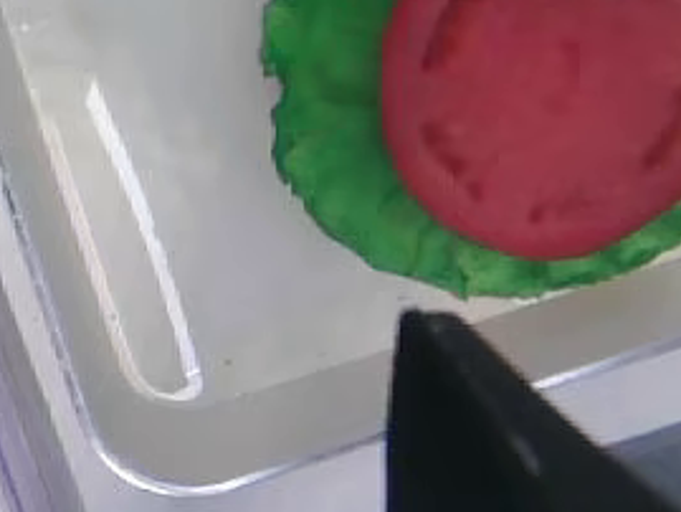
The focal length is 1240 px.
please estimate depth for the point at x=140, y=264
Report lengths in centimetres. 31.0 centimetres
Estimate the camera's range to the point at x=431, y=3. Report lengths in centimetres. 27.1 centimetres
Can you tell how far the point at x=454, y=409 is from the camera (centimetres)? 10.1 centimetres
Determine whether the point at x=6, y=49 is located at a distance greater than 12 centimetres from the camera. Yes
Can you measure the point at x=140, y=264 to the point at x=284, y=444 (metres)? 0.057 metres
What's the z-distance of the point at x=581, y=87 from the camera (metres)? 0.279 metres
